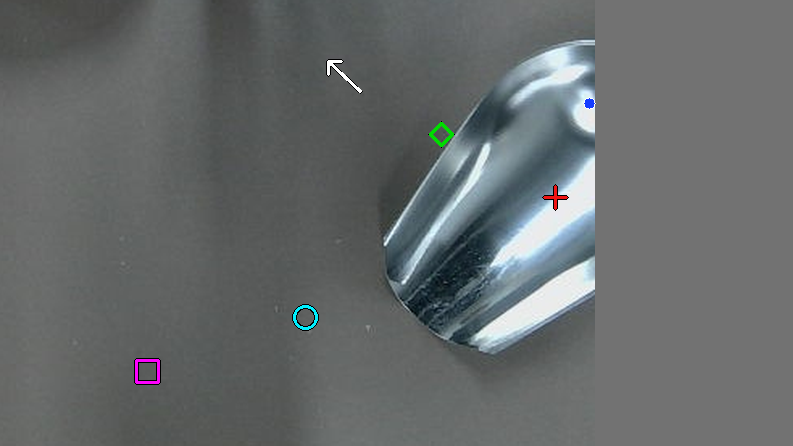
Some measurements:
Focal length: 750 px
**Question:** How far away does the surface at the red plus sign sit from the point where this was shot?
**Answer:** 33.1 cm

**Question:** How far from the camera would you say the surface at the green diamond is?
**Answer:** 36.0 cm

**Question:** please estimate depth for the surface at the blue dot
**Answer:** 32.8 cm

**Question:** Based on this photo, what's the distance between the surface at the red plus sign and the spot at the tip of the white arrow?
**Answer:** 12.5 cm

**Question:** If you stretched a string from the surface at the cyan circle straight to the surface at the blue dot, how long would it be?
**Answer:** 16.0 cm

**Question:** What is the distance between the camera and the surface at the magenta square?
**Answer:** 35.7 cm

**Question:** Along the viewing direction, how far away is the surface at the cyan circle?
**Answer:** 35.5 cm

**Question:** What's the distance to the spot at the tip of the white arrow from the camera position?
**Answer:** 36.7 cm

